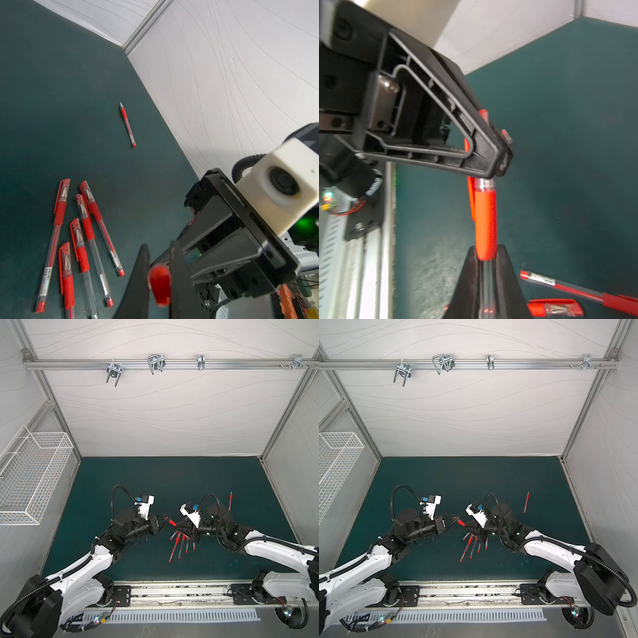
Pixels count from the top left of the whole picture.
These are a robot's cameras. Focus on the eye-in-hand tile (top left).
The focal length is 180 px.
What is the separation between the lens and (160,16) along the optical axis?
0.686 meters

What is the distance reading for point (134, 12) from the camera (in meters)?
0.632

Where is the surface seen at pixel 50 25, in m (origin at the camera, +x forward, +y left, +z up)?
(0.418, 0.265, 0.306)

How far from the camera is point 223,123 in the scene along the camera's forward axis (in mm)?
647

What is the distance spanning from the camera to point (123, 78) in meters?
0.590

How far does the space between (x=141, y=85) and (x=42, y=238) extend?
1.924 ft

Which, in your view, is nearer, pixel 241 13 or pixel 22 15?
pixel 22 15

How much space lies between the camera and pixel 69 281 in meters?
0.209

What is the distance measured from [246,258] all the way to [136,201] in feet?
0.827

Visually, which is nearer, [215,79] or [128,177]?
[128,177]

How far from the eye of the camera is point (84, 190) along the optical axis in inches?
11.09

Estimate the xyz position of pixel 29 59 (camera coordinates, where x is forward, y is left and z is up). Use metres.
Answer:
(0.322, 0.243, 0.175)

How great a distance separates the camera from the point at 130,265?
289mm

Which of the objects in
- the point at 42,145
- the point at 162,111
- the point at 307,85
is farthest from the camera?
the point at 162,111

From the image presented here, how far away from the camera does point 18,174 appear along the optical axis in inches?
8.84

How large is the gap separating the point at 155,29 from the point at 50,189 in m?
0.711

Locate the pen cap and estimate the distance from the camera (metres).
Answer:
(160, 284), 0.076 metres

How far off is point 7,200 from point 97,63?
426 millimetres
